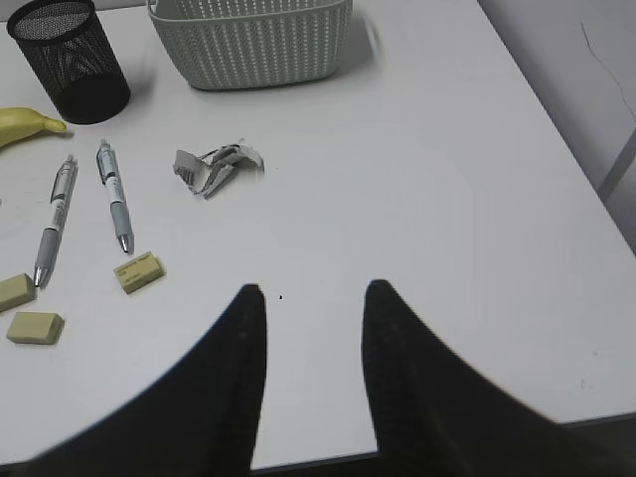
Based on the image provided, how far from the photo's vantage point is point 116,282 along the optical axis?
0.388 meters

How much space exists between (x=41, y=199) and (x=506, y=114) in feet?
1.455

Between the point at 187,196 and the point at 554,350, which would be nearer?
the point at 554,350

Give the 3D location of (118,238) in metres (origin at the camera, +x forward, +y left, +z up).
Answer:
(0.410, 0.167, -0.015)

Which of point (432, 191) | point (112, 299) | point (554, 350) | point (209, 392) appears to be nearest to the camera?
point (209, 392)

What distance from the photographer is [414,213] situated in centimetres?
41.6

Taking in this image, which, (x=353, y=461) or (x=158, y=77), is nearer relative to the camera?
(x=353, y=461)

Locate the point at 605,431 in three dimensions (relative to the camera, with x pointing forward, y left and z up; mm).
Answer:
(316, -184, -136)

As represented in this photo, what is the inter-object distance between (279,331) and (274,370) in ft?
0.094

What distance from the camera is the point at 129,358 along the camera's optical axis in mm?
351

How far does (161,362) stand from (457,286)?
22.5 centimetres

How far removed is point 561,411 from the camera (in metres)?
0.318

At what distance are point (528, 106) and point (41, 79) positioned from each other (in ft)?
1.556

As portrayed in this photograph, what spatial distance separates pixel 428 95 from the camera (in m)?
0.504

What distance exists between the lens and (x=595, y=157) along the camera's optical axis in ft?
1.484

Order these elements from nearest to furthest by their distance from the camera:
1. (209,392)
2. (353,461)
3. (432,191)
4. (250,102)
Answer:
(209,392)
(353,461)
(432,191)
(250,102)

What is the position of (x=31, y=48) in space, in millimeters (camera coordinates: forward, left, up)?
(440, 257, 154)

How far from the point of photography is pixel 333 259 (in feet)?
1.286

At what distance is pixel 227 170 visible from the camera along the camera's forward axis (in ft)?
1.458

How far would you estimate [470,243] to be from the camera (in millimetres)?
396

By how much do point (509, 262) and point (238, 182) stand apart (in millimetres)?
240

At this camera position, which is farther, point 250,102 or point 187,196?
point 250,102

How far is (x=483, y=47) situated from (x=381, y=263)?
0.307 meters
